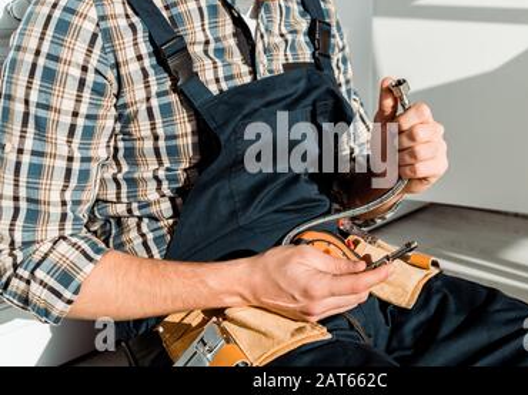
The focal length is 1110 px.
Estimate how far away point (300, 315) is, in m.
1.28
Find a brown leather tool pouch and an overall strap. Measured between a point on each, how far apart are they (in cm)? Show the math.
Brown leather tool pouch: at (284, 331), depth ≈ 125.6 cm
Overall strap: at (156, 29), depth ≈ 130.2 cm
Gap in the image plane ≈ 38.1 cm
Depth gap = 130.2 − 125.6 = 4.6 cm
Straight-line distance = √(gap in the image plane² + depth gap²) = √(38.1² + 4.6²) = 38.4 cm
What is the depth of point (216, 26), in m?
1.39
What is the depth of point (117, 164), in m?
1.35
